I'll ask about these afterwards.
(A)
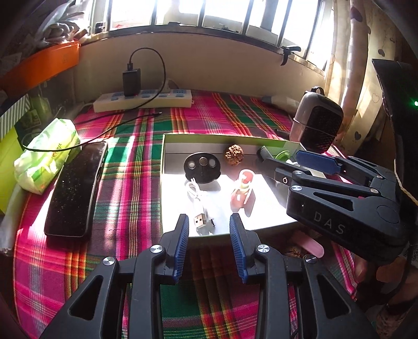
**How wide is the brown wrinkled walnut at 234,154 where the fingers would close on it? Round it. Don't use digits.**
Three centimetres

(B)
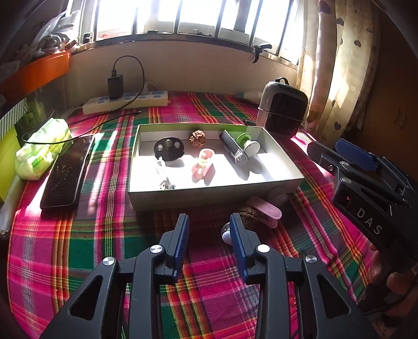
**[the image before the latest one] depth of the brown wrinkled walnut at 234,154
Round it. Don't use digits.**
Twenty-two centimetres

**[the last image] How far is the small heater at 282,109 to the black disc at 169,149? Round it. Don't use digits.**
Twenty-six centimetres

